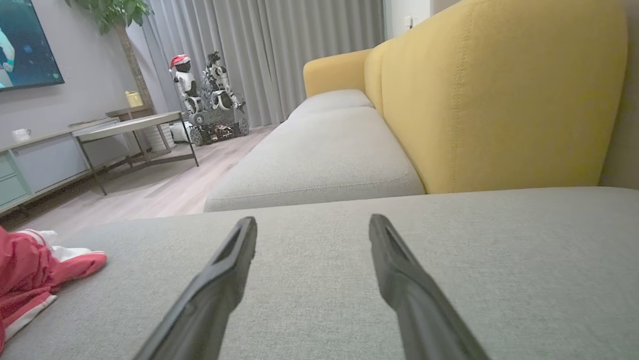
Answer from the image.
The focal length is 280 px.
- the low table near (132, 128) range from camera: 194 centimetres
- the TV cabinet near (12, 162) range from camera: 169 centimetres
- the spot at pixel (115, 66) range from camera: 307 centimetres
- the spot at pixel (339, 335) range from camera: 22 centimetres
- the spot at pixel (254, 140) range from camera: 308 centimetres
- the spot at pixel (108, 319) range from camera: 28 centimetres
